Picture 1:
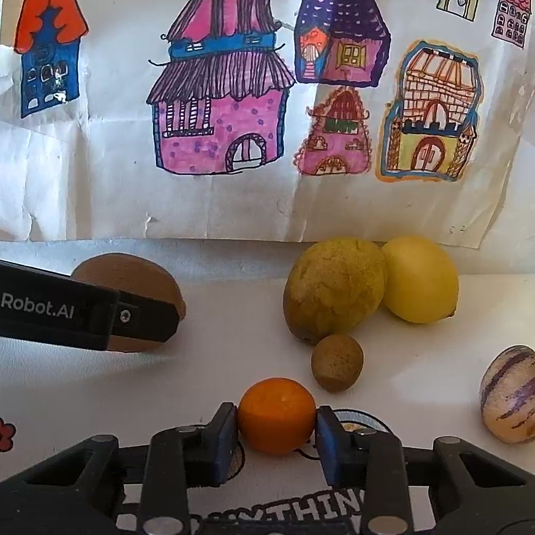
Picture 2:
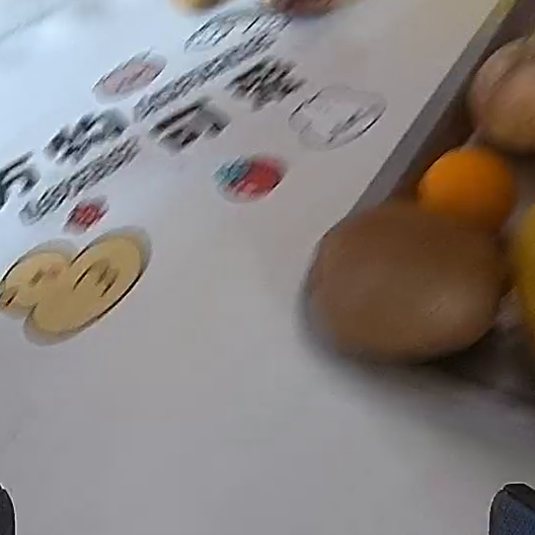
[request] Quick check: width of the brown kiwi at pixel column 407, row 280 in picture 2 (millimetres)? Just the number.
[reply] 61
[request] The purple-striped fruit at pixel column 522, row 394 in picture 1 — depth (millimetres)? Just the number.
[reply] 153
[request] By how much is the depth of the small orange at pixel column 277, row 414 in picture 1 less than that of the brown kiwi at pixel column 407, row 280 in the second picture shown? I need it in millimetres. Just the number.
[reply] 90
